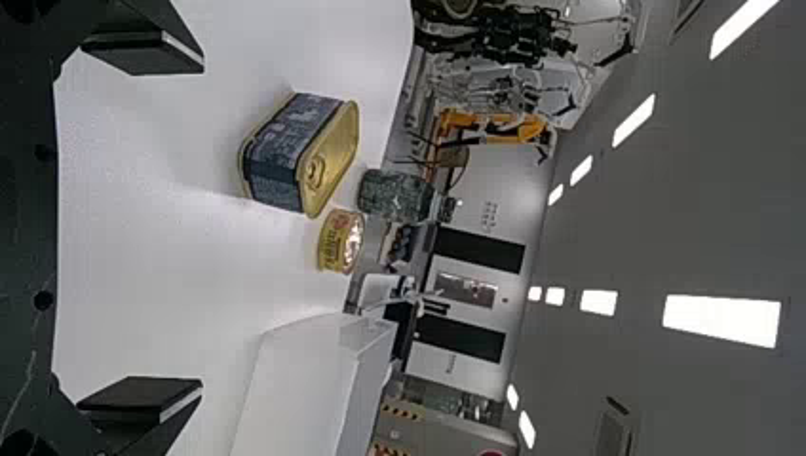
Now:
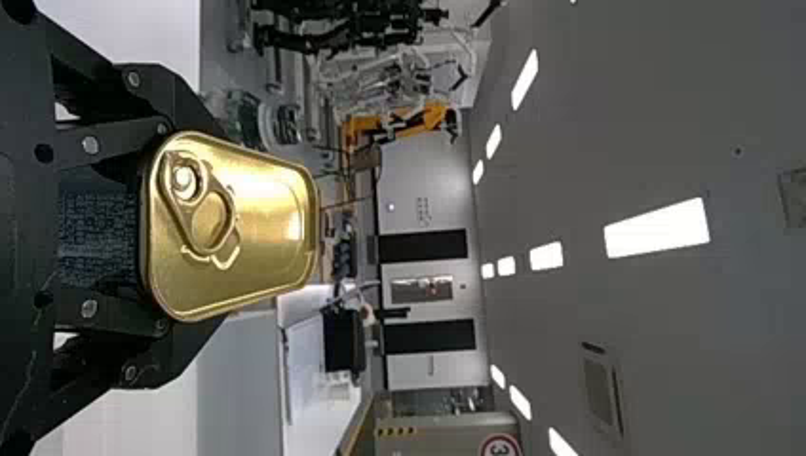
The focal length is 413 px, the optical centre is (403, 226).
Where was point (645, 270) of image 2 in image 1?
[695, 351]
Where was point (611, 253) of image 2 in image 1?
[666, 322]
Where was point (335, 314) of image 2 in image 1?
[397, 304]
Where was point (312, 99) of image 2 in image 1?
[420, 90]
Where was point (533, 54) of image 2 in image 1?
[651, 98]
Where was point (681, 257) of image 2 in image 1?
[738, 352]
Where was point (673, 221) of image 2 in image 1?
[743, 315]
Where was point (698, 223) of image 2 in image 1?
[769, 325]
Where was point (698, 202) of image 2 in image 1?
[776, 306]
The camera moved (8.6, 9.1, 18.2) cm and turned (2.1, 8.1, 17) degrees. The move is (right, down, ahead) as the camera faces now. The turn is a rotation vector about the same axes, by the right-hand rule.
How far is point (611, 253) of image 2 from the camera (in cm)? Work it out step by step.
In image 1: (666, 322)
Lens distortion: small
Without the rotation = (666, 322) rotated by (-2.1, -8.1, -17) degrees = (609, 262)
Disparity in y = 262 − 253 = 9 px, too small to triangulate
Estimated depth ≈ 347.1 cm
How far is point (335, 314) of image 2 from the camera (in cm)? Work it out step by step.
In image 1: (397, 304)
Lens distortion: small
Without the rotation = (397, 304) rotated by (-2.1, -8.1, -17) degrees = (365, 327)
Disparity in x = 365 − 335 = 30 px
Pixels from centre = 365 − 403 = -38 px
Depth = (focal length × move right − pixels from centre × move ahead) / disparity = (413 × 8.6 − (-38) × 18.2) / 30 = (3551.8 − (-691.6)) / 30 = 4243.4 / 30 = 141.4 cm
